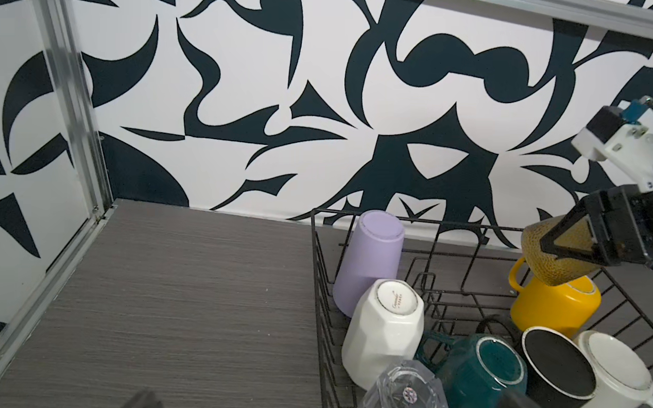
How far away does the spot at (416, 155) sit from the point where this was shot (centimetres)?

64 centimetres

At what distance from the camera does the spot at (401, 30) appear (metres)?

0.53 metres

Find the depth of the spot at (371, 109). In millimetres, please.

587 millimetres

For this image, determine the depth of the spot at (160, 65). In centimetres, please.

52 centimetres

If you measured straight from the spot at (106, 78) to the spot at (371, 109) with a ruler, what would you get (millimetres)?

416 millimetres

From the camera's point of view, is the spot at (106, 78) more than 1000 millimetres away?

Nope

